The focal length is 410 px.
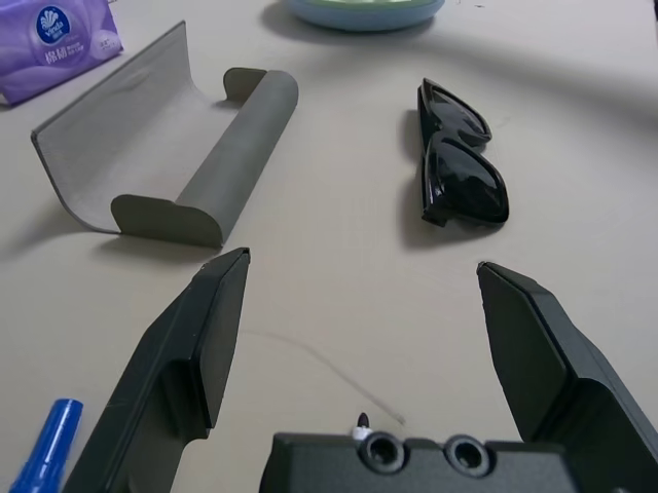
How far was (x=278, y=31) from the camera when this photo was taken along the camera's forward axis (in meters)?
0.43

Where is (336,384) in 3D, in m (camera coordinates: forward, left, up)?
(0.163, -0.003, -0.055)

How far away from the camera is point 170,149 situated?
274 millimetres

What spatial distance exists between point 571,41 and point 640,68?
0.244ft

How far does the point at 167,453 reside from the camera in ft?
0.25

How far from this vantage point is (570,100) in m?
0.33

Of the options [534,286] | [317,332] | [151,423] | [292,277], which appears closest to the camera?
[151,423]

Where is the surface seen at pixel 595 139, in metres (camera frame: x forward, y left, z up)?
(0.291, -0.194, 0.080)

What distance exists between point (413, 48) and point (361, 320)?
1.062ft

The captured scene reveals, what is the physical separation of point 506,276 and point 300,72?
0.31 m

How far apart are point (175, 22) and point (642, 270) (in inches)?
19.15

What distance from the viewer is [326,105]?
31.9 centimetres

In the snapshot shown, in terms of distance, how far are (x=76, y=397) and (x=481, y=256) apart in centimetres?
19.5

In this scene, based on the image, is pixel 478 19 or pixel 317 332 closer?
pixel 317 332

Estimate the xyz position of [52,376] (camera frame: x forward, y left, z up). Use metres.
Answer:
(0.163, 0.112, -0.052)

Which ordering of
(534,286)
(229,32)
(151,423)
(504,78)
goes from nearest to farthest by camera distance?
(151,423) < (534,286) < (504,78) < (229,32)

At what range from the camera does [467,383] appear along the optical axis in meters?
0.16

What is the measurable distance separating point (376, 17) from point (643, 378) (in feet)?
1.23

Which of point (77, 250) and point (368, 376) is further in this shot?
point (77, 250)

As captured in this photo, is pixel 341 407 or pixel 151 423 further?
pixel 341 407

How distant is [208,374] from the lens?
8.4 centimetres

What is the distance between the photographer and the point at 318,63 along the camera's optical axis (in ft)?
1.23

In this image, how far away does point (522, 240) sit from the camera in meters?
0.22
